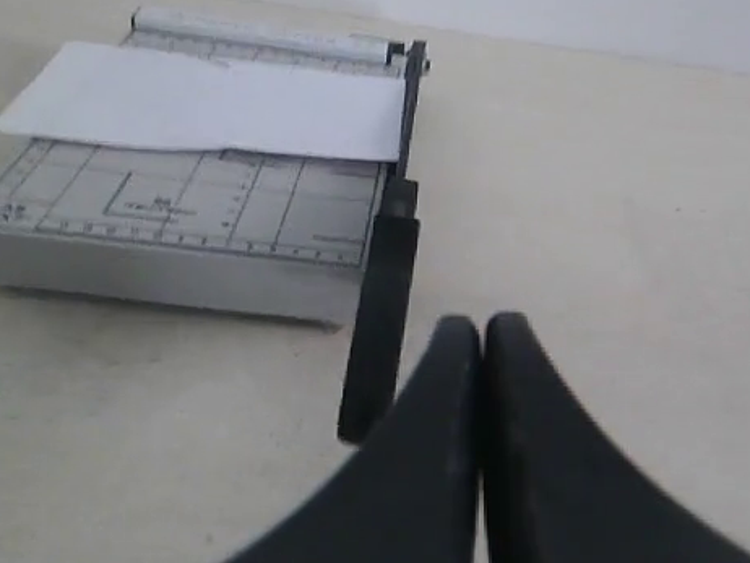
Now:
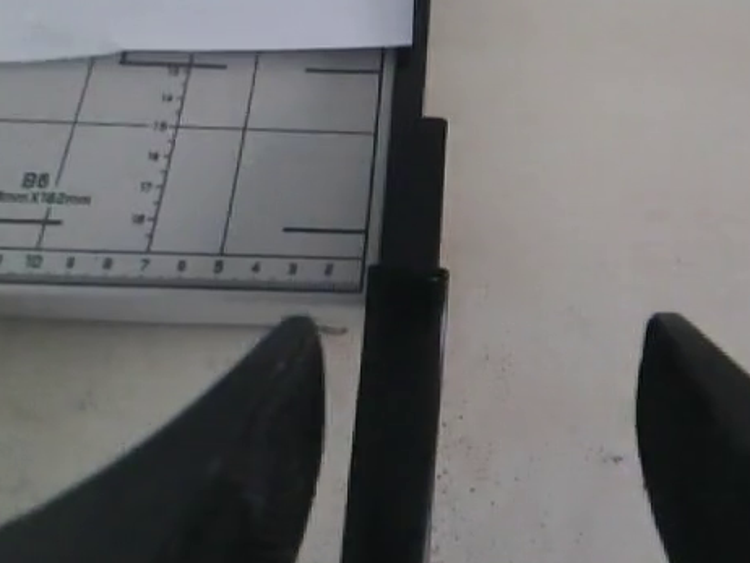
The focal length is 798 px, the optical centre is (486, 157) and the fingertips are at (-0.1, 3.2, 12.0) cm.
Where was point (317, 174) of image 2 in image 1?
[335, 215]
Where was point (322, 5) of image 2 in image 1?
[344, 144]
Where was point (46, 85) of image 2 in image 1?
[172, 163]
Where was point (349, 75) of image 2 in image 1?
[358, 177]
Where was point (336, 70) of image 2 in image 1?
[351, 174]
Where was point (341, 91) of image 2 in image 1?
[353, 183]
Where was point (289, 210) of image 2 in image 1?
[317, 228]
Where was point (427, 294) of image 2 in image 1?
[408, 230]
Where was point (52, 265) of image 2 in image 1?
[169, 238]
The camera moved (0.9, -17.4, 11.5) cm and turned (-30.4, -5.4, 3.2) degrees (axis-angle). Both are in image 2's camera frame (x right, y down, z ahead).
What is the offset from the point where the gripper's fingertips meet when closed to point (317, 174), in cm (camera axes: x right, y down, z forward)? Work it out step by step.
In image 1: (335, 215)
Lens distortion: small
With the camera's turn undone = (335, 215) rotated by (30.4, 5.4, -3.2) degrees = (392, -227)
Disparity in y = -227 - 174 = -401 px
Pixels from centre = -227 - 157 = -384 px
Depth = (focal length * move down - pixels from centre * move ahead) / disparity = (798 * (-17.4) - (-384) * 11.5) / (-401) = (-13885.2 - (-4416)) / (-401) = -9469.2 / (-401) = 23.6 cm
Right of the camera = (x - centre x) * depth / focal length = (317 - 486) * 23.6 / 798 = -5.0 cm
Down from the camera = (y - centre y) * depth / focal length = (174 - 157) * 23.6 / 798 = 0.5 cm
From the fingertips = (right, down, depth) - fingertips = (-5.0, 0.5, 23.6) - (-0.1, 3.2, 12.0) = (-4.9, -2.7, 11.6) cm
Between the fingers? no
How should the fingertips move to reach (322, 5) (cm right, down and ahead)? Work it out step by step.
In image 1: (344, 144)
Lens distortion: small
With the camera's turn undone = (344, 144) rotated by (30.4, 5.4, -3.2) degrees = (391, -317)
Disparity in y = -317 - 5 = -322 px
Pixels from centre = -317 - 157 = -474 px
Depth = (focal length * move down - pixels from centre * move ahead) / disparity = (798 * (-17.4) - (-474) * 11.5) / (-322) = (-13885.2 - (-5451)) / (-322) = -8434.2 / (-322) = 26.2 cm
Right of the camera = (x - centre x) * depth / focal length = (322 - 486) * 26.2 / 798 = -5.4 cm
Down from the camera = (y - centre y) * depth / focal length = (5 - 157) * 26.2 / 798 = -5.0 cm
From the fingertips = (right, down, depth) - fingertips = (-5.4, -5.0, 26.2) - (-0.1, 3.2, 12.0) = (-5.3, -8.2, 14.2) cm
Between the fingers? no
